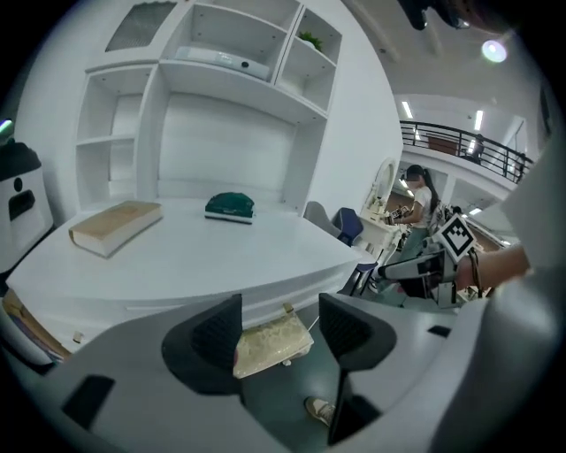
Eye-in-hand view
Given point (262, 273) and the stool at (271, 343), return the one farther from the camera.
The stool at (271, 343).
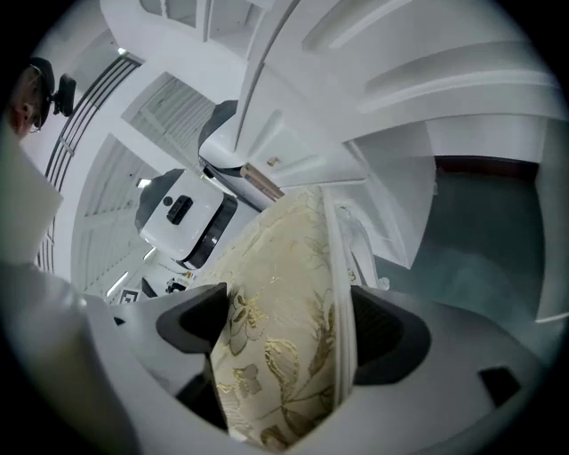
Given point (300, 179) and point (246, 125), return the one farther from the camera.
Point (300, 179).
